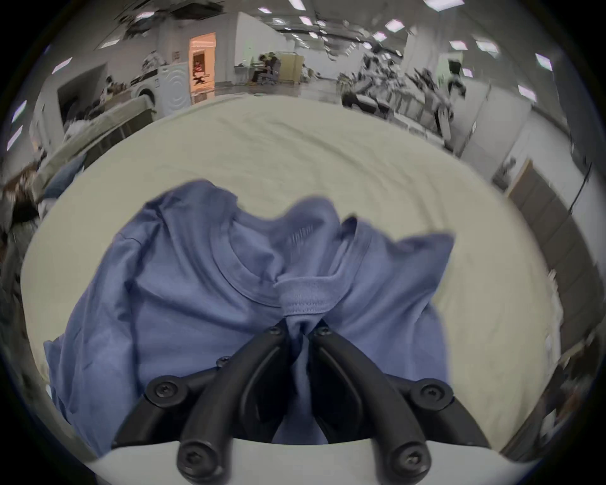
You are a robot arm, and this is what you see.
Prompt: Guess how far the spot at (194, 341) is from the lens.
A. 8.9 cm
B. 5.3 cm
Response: A.

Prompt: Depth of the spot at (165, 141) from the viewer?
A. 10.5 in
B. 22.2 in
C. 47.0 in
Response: A.

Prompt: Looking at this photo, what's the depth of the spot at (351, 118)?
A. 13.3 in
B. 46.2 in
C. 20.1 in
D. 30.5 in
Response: C.

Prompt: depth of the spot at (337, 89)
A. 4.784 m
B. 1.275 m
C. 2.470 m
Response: A.

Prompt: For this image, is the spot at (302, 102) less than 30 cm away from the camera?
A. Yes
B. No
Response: B.

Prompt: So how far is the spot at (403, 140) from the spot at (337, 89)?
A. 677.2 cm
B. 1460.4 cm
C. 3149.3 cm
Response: A.

